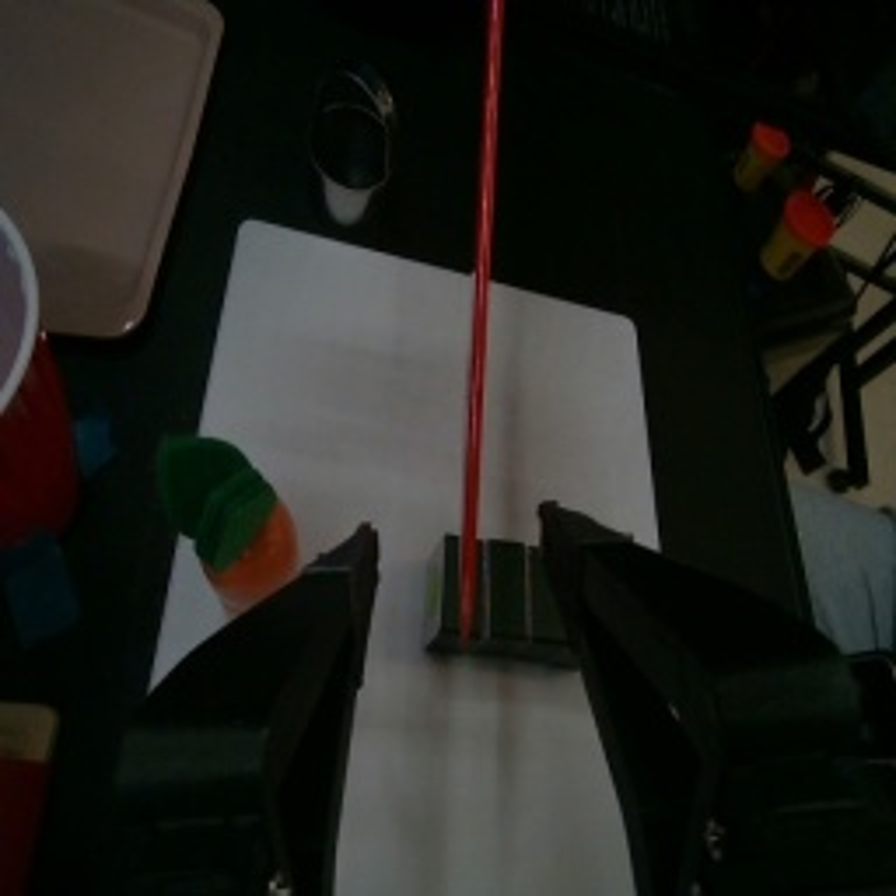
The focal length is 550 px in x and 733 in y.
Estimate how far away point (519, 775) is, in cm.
28.6
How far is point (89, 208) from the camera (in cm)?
31.7
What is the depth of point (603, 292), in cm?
41.0
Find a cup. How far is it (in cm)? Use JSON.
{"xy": [351, 120], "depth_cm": 35.0}
